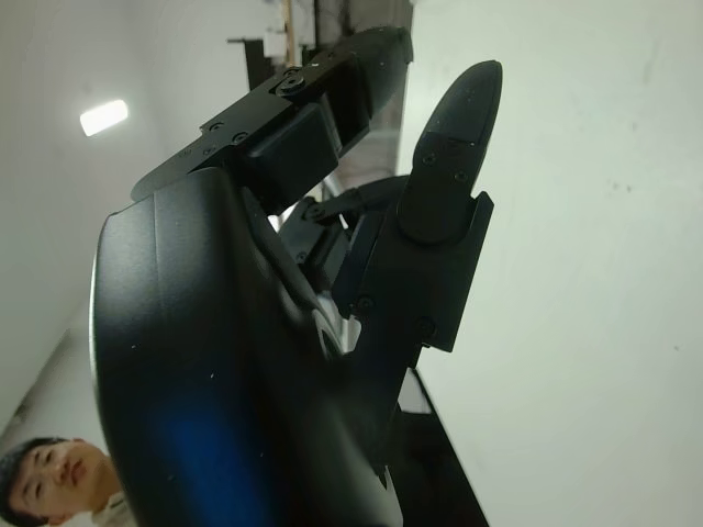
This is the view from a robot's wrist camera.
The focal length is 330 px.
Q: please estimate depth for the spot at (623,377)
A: approx. 0.259 metres
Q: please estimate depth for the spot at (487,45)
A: approx. 0.382 metres
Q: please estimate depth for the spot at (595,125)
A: approx. 0.257 metres
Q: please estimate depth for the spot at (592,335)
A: approx. 0.285 metres
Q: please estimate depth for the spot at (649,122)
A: approx. 0.215 metres
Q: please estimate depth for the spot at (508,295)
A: approx. 0.403 metres
